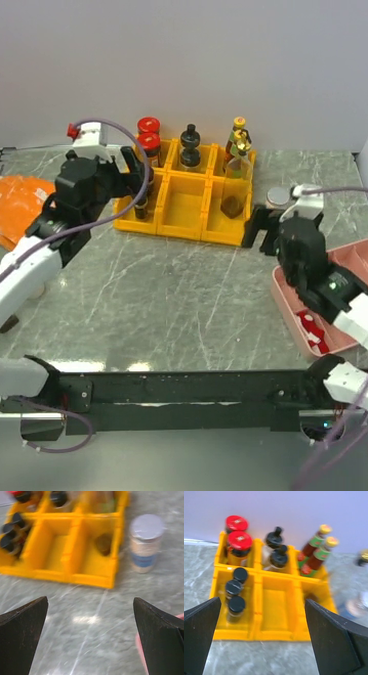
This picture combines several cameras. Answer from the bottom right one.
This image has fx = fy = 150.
**Would the gripper still be short of the yellow plastic compartment tray at [257, 606] after advancing 92 mm in the direction it points? Return JSON.**
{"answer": true}

**Side offset from my fingertips to the yellow plastic compartment tray at [257, 606] (mm)? A rough figure will do. Return JSON. Count left as positive.**
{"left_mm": 23}

